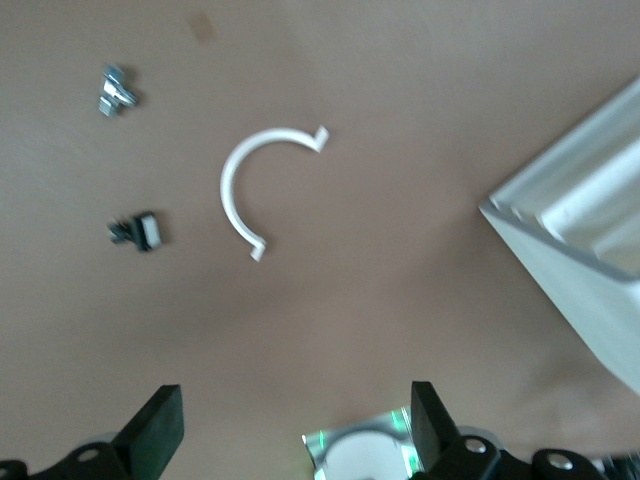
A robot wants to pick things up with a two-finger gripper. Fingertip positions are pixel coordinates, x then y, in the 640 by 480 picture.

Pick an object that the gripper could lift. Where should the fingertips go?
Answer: [[135, 204], [148, 256]]

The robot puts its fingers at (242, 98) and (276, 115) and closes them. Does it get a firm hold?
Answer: No

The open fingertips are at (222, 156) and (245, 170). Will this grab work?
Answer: Yes

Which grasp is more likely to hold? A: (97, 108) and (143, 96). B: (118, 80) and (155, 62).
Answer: A

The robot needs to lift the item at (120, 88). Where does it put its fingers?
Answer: [[114, 58], [115, 124]]

